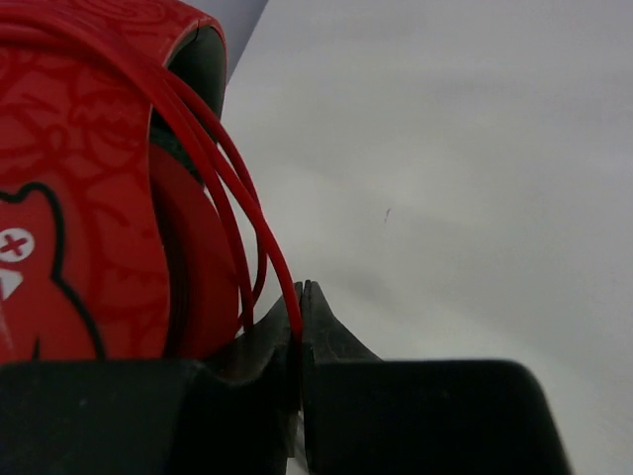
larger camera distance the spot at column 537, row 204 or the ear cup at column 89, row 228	the spot at column 537, row 204
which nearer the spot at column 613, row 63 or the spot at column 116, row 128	the spot at column 116, row 128
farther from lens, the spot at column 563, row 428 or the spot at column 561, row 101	the spot at column 561, row 101
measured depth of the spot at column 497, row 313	0.251 m
